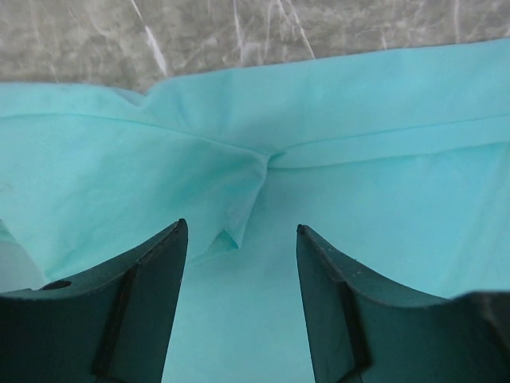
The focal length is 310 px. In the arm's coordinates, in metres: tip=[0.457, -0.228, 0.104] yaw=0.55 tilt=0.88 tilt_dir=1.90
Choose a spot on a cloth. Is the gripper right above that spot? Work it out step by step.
Cloth: pixel (379, 149)
Spot straight below the gripper: (218, 214)
Offset right in the image ~ 0.132 m
Offset up in the image ~ 0.052 m
Image right, in the arm's axes = (cos(yaw), sin(yaw)) = (cos(0.55), sin(0.55)) = (0.853, 0.523)
Image up, in the arm's axes = (-sin(yaw), cos(yaw)) = (-0.523, 0.853)
Move = offset right * image right + offset up * image up = 0.132 * (0.853, 0.523) + 0.052 * (-0.523, 0.853) = (0.085, 0.113) m
New position = tip + move = (0.457, -0.228) + (0.085, 0.113) = (0.542, -0.115) m
Distance to move = sqrt(0.085**2 + 0.113**2) = 0.141 m
Lined up (within 0.02 m)? 0.141 >= 0.02, so no
